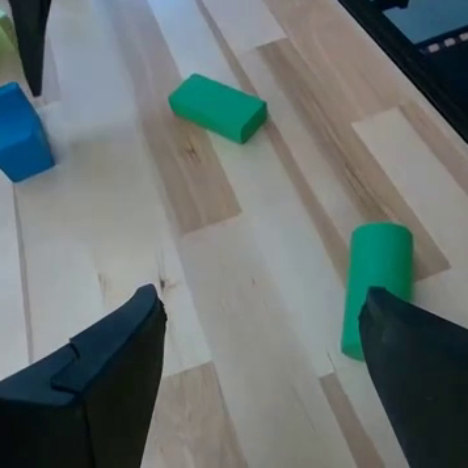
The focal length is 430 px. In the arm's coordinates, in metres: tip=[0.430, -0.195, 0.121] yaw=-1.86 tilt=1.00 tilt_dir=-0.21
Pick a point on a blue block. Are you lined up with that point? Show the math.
Blue block: pixel (21, 152)
Going straight down, the gripper lands at: (275, 414)
Offset right in the image ≈ -0.145 m
Offset up in the image ≈ 0.152 m
Image right, in the arm's axes = (cos(yaw), sin(yaw)) = (cos(-1.86), sin(-1.86)) = (-0.285, -0.958)
Image up, in the arm's axes = (-sin(yaw), cos(yaw)) = (0.958, -0.285)
Move = offset right · image right + offset up · image up = -0.145 · (-0.285, -0.958) + 0.152 · (0.958, -0.285) = (0.187, 0.096) m
New position = tip + move = (0.430, -0.195) + (0.187, 0.096) = (0.617, -0.099) m
Length of the move = √(0.187² + 0.096²) = 0.210 m
Lined up (within 0.02 m)? 0.210 ≥ 0.02, so no
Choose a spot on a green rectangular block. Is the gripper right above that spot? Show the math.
Green rectangular block: pixel (227, 112)
Going straight down, the gripper lands at: (275, 414)
Offset right in the image ≈ -0.016 m
Offset up in the image ≈ 0.176 m
Image right, in the arm's axes = (cos(yaw), sin(yaw)) = (cos(-1.86), sin(-1.86)) = (-0.285, -0.958)
Image up, in the arm's axes = (-sin(yaw), cos(yaw)) = (0.958, -0.285)
Move = offset right · image right + offset up · image up = -0.016 · (-0.285, -0.958) + 0.176 · (0.958, -0.285) = (0.173, -0.035) m
New position = tip + move = (0.430, -0.195) + (0.173, -0.035) = (0.603, -0.230) m
Length of the move = √(0.173² + (-0.035)²) = 0.177 m
Lined up (within 0.02 m)? 0.177 ≥ 0.02, so no
